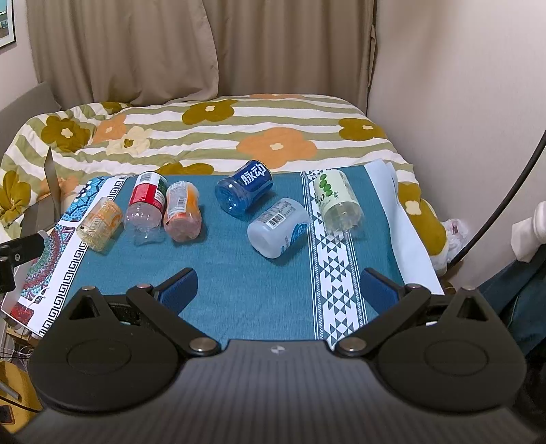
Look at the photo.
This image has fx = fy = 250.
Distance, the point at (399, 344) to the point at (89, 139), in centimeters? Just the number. 149.9
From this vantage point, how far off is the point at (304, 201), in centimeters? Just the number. 44.5
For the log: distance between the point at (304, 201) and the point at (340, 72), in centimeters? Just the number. 124.3
